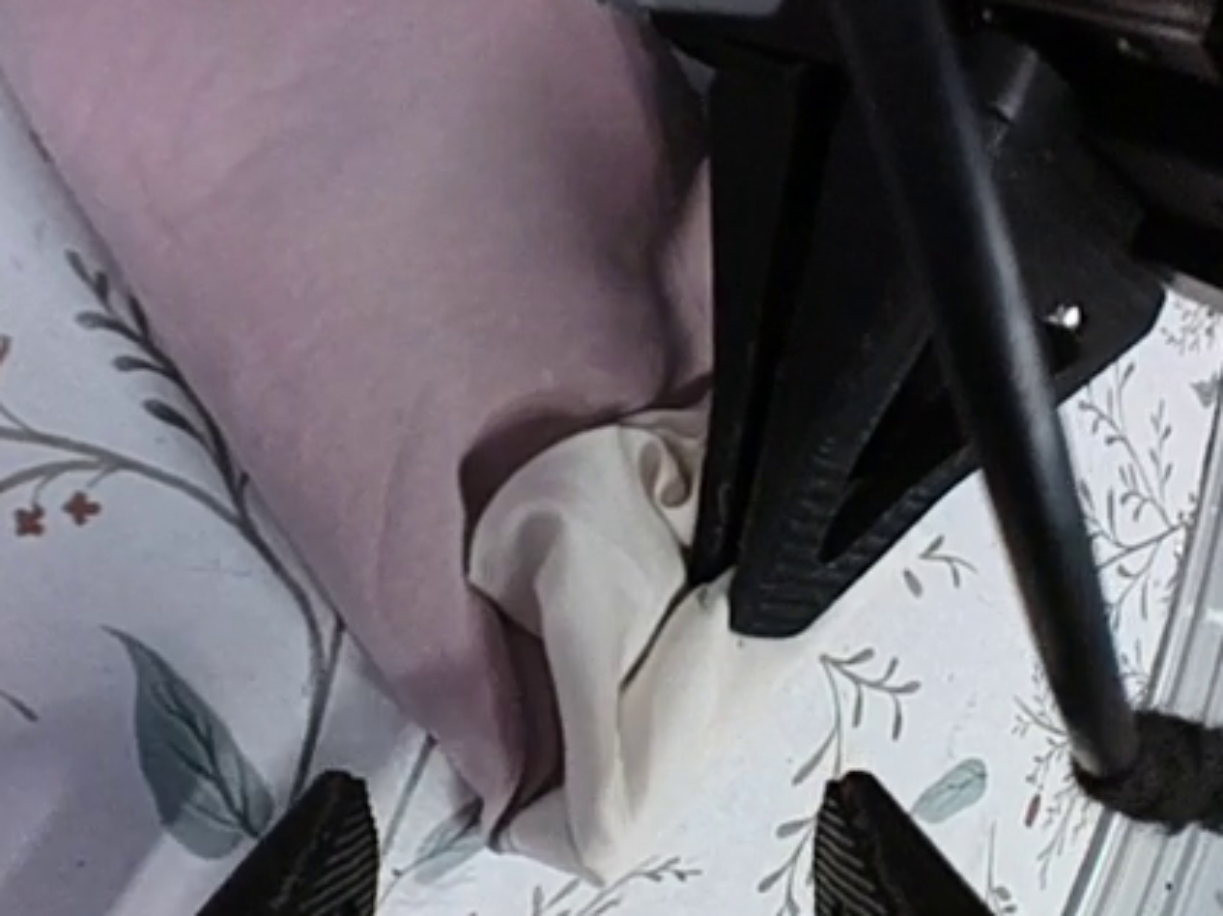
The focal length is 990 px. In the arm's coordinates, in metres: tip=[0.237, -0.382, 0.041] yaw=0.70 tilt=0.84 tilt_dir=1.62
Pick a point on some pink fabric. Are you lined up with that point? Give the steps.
Pink fabric: pixel (386, 186)
Where the gripper would land, going straight down: (453, 753)
Error right in the picture ~ -0.012 m
Error up in the picture ~ 0.074 m
Picture right, in the arm's axes = (cos(yaw), sin(yaw)) = (cos(0.70), sin(0.70)) = (0.765, 0.644)
Picture up, in the arm's axes = (-sin(yaw), cos(yaw)) = (-0.644, 0.765)
Move = error right * picture right + error up * picture up = -0.012 * (0.765, 0.644) + 0.074 * (-0.644, 0.765) = (-0.057, 0.049) m
Target = tip + move = (0.237, -0.382) + (-0.057, 0.049) = (0.180, -0.333) m
Length of the move = sqrt((-0.057)**2 + 0.049**2) = 0.075 m
Lined up (within 0.02 m)? 0.075 >= 0.02, so no
